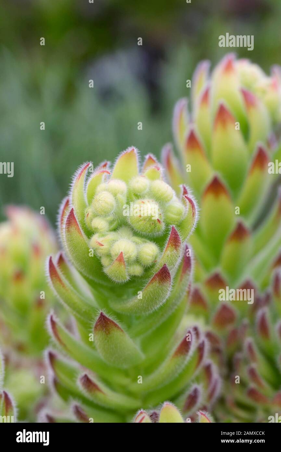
<question>Could you tell me whether the green succulent rosette at (127, 296) would fit into a gap 0.09 m wide? Return a boolean.</question>
<answer>True</answer>
<question>To pick up the round green bud at (146, 217), how wide is it across (meters)? Reply in plain English.</question>
<answer>Somewhere near 0.011 m.</answer>
<question>Judging from the image, how far is the round green bud at (146, 217) from the green succulent rosette at (127, 296) (meters)? Reply in plain English.</question>
<answer>roughly 0.030 m</answer>
<question>If I'm looking through this camera, how far away is the round green bud at (146, 217) (meters)? Reply in plain English.</question>
<answer>About 0.208 m from the camera.</answer>
<question>distance from camera to the green succulent rosette at (127, 296) (meters)? Reply in plain English.</question>
<answer>Its depth is about 0.227 m.</answer>
